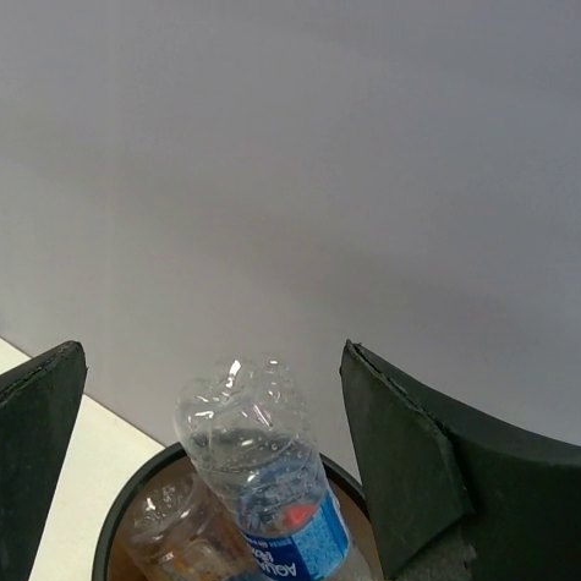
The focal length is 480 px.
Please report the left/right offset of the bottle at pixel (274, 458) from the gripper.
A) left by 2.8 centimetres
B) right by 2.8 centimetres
B) right by 2.8 centimetres
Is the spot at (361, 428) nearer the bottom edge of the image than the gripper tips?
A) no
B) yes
B) yes
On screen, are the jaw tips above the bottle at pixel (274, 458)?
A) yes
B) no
A) yes
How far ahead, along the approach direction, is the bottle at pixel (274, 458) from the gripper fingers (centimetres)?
1.0 centimetres
